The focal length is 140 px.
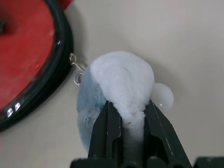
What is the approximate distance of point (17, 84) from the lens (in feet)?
0.456

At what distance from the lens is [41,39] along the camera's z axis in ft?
0.476

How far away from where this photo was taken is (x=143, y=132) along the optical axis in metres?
0.067

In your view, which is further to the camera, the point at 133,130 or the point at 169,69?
the point at 169,69

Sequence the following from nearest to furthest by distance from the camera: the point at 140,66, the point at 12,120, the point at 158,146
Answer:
the point at 158,146
the point at 140,66
the point at 12,120

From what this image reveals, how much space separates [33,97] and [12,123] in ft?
0.119

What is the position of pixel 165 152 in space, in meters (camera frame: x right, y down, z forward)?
(0.022, 0.028, 0.056)

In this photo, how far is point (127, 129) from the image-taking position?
0.219ft

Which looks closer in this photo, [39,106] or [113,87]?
[113,87]

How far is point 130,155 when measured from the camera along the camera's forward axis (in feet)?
0.219

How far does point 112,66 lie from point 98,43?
8.7 cm

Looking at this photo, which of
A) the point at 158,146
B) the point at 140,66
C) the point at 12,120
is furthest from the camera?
the point at 12,120

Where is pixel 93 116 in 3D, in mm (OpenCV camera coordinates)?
(-11, 21, 91)

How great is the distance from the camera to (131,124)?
67mm

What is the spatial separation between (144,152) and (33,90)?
114 millimetres

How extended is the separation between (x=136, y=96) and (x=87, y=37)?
0.117 metres

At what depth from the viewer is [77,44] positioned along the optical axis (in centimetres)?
16.0

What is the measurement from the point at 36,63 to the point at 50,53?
0.018m

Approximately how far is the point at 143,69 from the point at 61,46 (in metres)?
0.092

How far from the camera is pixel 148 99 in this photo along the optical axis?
0.255 ft

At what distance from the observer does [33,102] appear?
0.443 ft

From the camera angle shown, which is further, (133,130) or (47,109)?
(47,109)

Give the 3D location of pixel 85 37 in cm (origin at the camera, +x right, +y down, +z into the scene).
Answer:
(-2.9, -5.6, 16.3)
